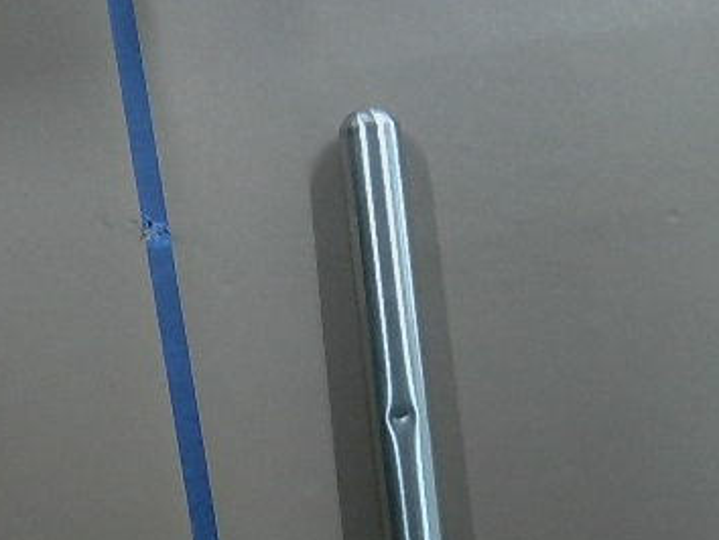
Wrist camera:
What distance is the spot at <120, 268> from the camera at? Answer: 14.2 in
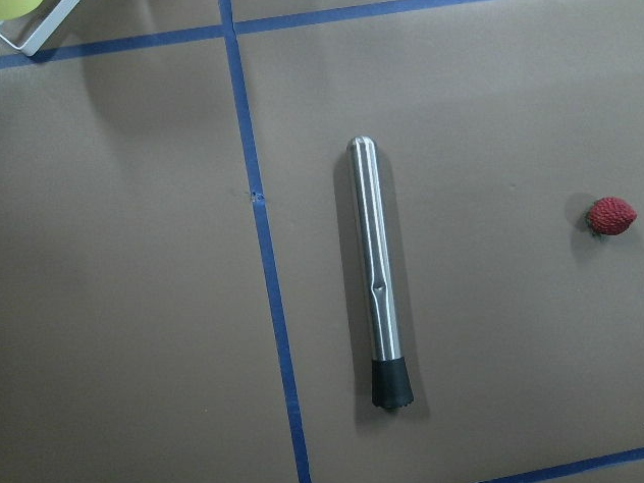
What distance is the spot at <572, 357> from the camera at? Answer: 15.4 in
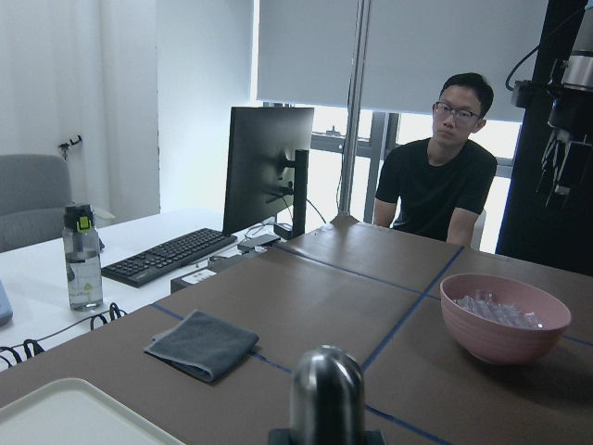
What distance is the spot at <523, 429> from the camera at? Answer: 21.9 in
